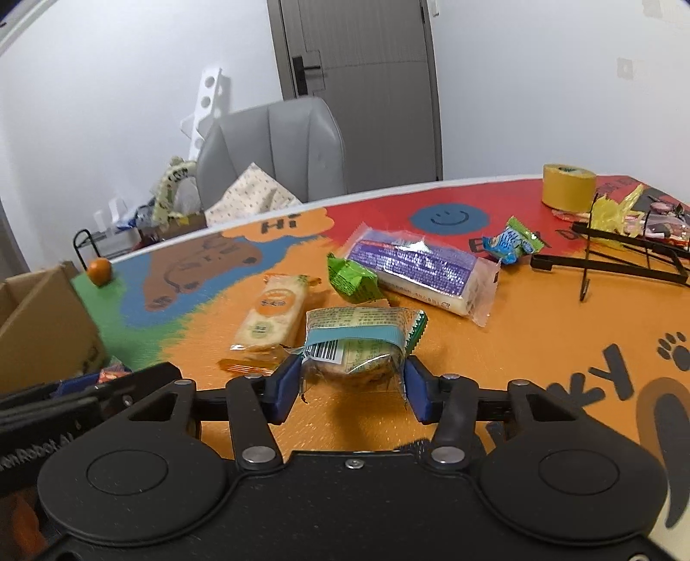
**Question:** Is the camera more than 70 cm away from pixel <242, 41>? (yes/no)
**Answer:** Yes.

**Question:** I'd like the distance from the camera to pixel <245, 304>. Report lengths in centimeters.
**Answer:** 28.1

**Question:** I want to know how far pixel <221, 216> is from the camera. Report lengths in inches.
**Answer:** 34.5

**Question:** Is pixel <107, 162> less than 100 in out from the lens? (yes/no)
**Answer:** Yes.

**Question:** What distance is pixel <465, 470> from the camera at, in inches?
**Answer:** 2.1

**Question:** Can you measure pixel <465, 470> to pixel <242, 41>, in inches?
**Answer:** 77.0

